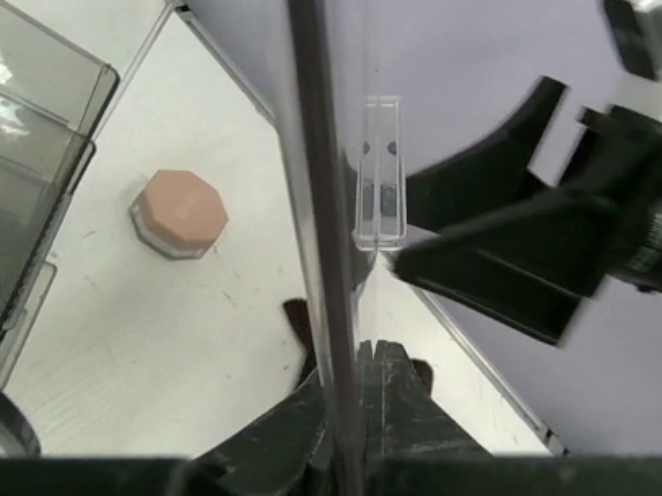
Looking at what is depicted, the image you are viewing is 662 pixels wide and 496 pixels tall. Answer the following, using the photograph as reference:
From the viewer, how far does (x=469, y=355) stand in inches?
25.77

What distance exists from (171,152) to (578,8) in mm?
364

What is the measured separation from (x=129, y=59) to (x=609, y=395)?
0.585 metres

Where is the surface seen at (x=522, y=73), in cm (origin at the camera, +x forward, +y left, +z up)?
(57.9, -17.6, 15.9)

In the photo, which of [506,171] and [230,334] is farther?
[230,334]

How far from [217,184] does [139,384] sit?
202 mm

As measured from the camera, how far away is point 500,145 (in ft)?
1.119

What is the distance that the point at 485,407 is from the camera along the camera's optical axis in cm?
62.6

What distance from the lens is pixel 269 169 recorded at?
615mm

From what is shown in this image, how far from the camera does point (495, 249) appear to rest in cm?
26.8

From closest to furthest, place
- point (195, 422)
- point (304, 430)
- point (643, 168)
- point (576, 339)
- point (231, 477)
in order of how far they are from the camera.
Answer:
point (231, 477)
point (304, 430)
point (643, 168)
point (195, 422)
point (576, 339)

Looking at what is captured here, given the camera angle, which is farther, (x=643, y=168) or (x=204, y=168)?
(x=204, y=168)

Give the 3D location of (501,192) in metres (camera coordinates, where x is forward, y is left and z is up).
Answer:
(0.347, -0.094, 0.030)

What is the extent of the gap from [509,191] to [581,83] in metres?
0.270

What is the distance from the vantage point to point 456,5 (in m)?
0.584

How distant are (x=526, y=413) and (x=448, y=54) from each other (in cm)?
38.7

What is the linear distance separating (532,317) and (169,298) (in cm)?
28.6

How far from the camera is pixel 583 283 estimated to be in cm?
26.4

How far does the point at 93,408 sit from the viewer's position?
0.401 metres

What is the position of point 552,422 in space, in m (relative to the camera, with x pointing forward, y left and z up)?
(0.712, -0.257, -0.202)

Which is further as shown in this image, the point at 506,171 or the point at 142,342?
the point at 142,342

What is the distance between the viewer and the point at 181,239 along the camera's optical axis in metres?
0.477

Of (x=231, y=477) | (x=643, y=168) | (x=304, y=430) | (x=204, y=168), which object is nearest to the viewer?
(x=231, y=477)
